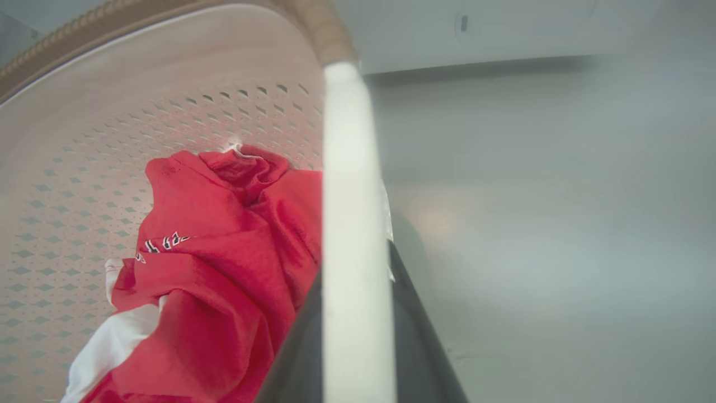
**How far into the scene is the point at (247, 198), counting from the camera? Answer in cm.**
19.2

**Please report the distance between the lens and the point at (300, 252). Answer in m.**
0.176

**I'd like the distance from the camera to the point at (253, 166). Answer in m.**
0.197

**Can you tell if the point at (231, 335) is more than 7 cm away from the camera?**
Yes.

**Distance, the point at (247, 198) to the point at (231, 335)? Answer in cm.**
9.1

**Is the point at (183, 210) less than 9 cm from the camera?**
No.

